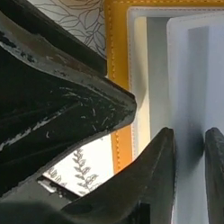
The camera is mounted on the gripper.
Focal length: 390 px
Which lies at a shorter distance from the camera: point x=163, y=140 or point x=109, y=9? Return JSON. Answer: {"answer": "point x=163, y=140"}
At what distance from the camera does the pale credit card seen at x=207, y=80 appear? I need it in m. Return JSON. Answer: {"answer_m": 0.137}
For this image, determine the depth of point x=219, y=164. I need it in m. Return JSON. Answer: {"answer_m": 0.101}
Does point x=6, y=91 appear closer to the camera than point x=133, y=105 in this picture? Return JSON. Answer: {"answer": true}
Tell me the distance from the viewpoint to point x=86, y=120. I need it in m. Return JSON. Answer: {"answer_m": 0.158}
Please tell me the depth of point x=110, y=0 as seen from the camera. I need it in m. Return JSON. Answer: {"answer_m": 0.181}
